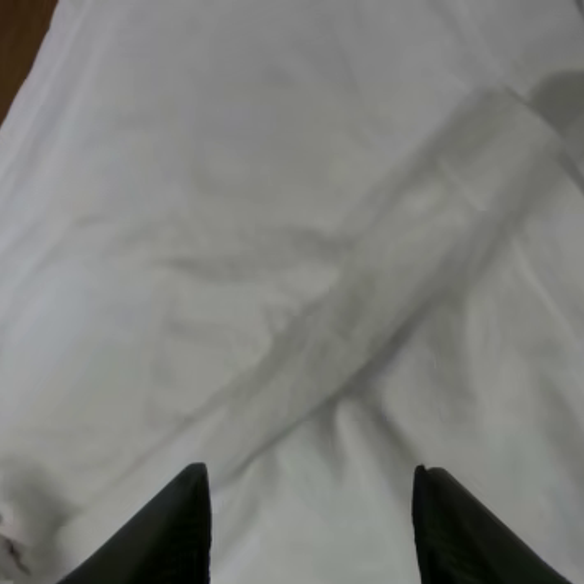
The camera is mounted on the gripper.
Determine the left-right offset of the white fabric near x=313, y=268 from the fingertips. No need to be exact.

Left: 5 mm.

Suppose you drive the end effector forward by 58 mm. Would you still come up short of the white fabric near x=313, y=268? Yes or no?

Yes.

